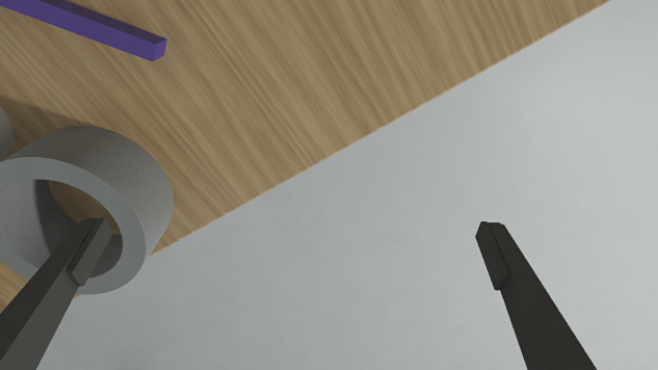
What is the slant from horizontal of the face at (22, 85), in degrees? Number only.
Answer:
0
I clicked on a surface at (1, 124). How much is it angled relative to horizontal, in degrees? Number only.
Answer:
82
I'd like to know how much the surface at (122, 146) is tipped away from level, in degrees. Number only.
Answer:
90
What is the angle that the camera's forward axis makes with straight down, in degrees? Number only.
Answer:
30
